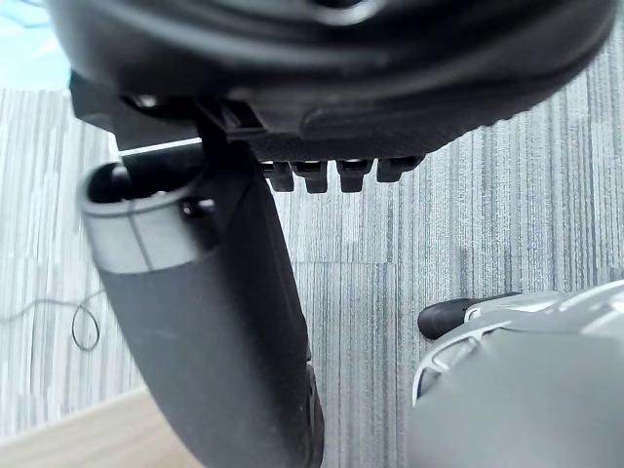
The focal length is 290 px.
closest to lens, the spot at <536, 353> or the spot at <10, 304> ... the spot at <536, 353>
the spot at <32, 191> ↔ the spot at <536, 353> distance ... 1.54 m
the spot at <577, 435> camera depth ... 0.10 m
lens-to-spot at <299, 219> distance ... 0.68 m
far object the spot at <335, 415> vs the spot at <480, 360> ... the spot at <335, 415>
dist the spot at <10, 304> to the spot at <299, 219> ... 1.23 m
